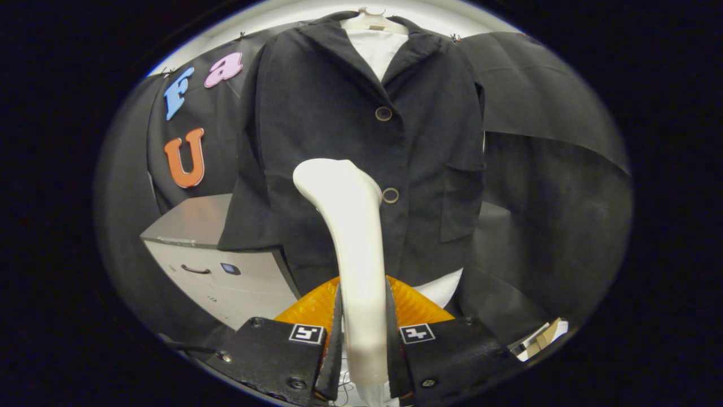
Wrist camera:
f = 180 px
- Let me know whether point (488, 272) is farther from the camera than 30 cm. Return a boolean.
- true
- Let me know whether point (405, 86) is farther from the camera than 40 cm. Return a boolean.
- false
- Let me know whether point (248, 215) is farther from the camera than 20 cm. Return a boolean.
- true
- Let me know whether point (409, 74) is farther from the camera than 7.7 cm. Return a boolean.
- true
